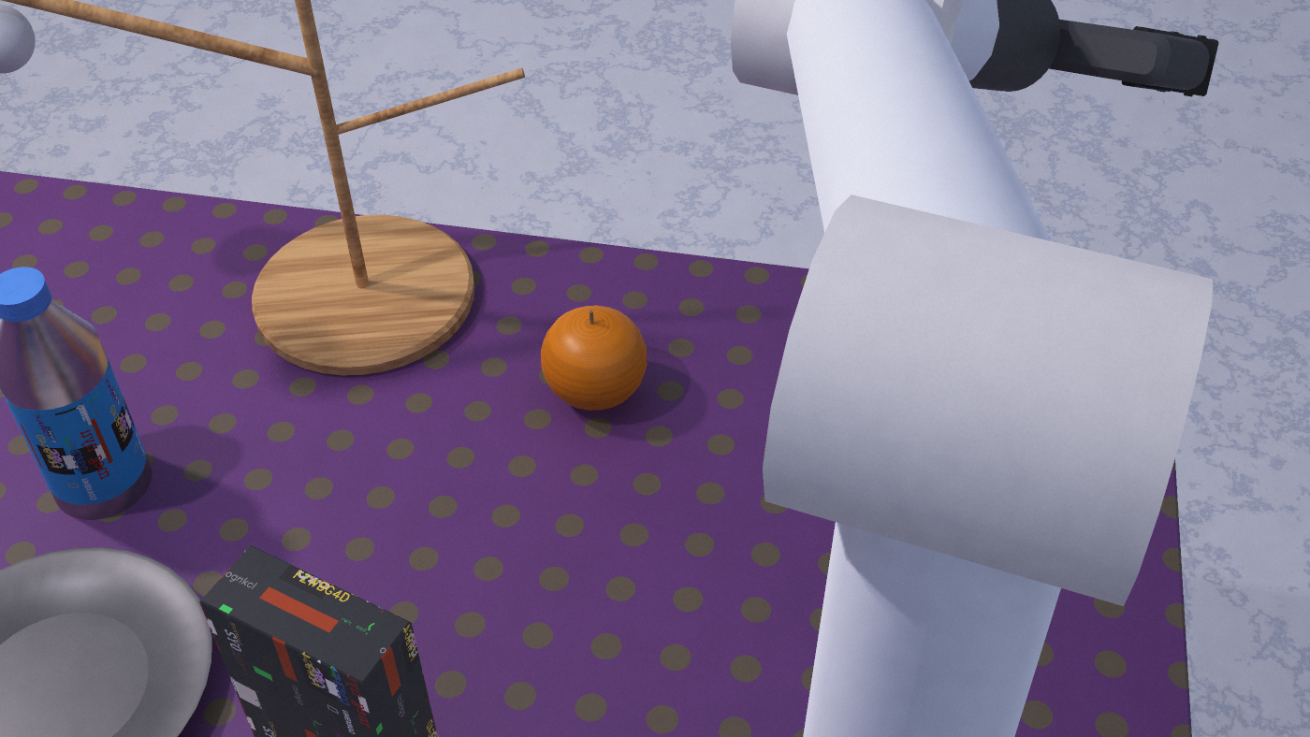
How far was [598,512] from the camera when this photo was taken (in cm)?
91.5

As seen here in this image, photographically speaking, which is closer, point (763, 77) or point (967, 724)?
point (967, 724)

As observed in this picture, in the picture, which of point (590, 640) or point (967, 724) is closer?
point (967, 724)

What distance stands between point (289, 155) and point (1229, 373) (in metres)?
1.33

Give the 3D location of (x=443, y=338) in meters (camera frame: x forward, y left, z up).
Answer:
(1.008, 0.143, 0.021)

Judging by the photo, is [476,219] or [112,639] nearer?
[112,639]

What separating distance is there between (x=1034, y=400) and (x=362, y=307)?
760 mm

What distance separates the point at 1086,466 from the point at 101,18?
2.357 ft

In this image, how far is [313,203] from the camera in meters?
2.10

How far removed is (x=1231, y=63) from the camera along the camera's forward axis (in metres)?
2.31

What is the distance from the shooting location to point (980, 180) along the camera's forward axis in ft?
1.31

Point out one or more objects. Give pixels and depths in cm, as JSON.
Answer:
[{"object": "bottle", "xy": [67, 401], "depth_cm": 84.3}]

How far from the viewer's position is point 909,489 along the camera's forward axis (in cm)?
33.1

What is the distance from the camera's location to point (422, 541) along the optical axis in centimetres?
90.0

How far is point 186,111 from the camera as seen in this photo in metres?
2.25

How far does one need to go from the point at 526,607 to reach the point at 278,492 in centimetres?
18.2

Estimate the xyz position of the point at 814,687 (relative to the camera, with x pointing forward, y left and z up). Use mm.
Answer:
(432, -46, -93)

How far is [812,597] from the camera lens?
0.87 metres
